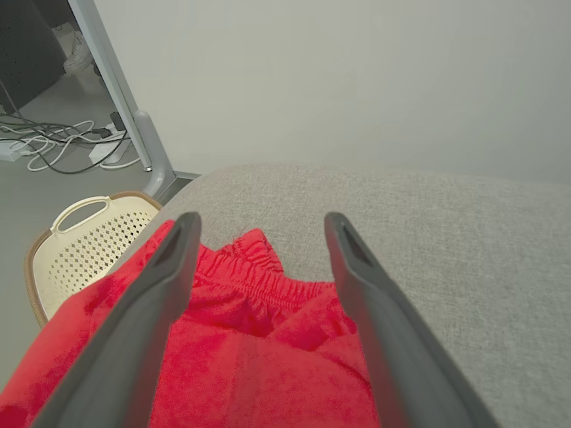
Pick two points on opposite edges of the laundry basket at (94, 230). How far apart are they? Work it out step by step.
Real size ≈ 25.5 cm
Edge pixels: (30, 302), (130, 192)
Size in pixels = √((130 - 30)² + (302 - 192)²) = 149 px
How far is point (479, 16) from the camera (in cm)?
38.6
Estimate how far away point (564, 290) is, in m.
0.167
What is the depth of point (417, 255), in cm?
20.0
